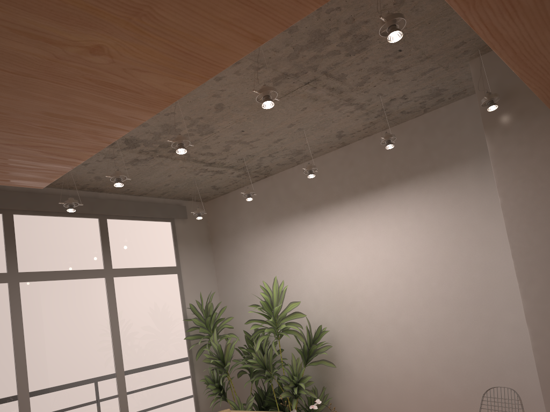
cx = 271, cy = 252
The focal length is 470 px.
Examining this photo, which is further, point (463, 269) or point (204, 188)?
point (204, 188)

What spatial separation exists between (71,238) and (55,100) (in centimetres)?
370

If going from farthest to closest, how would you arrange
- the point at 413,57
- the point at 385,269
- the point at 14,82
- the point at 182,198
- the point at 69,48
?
the point at 182,198 > the point at 385,269 > the point at 413,57 > the point at 14,82 > the point at 69,48

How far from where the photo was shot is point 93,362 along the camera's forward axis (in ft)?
16.6

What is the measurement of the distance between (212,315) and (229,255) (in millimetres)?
1044

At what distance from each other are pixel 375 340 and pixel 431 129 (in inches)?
87.0

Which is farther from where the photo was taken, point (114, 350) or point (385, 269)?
point (114, 350)

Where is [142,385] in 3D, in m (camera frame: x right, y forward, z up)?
(-1.48, 5.43, -1.53)

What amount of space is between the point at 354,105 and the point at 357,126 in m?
0.54

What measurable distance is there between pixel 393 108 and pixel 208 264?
3.32 meters

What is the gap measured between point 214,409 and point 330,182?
128 inches

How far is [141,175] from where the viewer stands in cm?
514

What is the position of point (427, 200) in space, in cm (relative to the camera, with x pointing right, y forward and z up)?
(152, 462, 50)

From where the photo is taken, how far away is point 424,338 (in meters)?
4.65

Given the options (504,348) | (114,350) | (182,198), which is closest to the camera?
(504,348)

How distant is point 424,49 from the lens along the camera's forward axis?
336cm

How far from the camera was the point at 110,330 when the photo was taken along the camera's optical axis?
17.3 feet

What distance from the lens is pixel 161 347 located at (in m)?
5.73

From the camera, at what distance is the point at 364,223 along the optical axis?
507cm

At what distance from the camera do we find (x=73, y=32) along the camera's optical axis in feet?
4.52

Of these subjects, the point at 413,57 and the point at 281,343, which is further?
the point at 281,343

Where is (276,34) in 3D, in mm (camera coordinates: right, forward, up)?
(16, 1540, 709)

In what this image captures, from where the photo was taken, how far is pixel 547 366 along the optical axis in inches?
131
